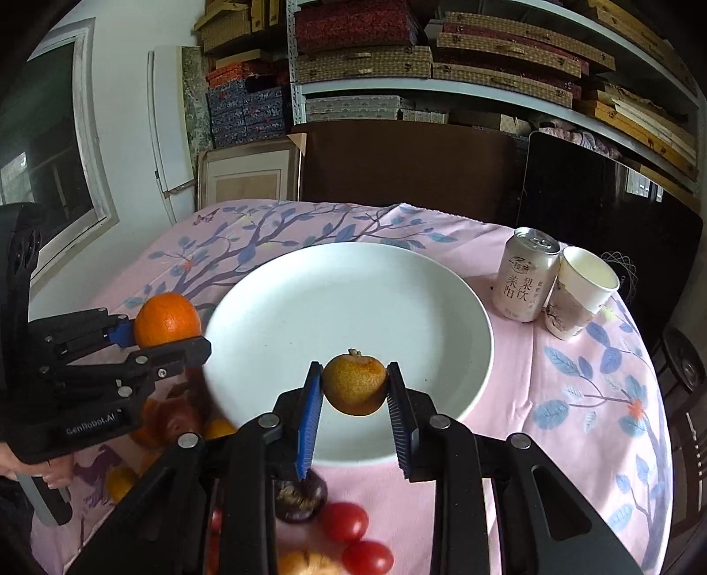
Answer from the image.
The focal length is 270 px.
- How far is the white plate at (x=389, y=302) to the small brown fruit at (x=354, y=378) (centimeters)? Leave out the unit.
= 18.8
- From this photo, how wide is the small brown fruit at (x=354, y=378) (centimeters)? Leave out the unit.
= 2.8
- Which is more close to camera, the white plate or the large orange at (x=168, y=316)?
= large orange
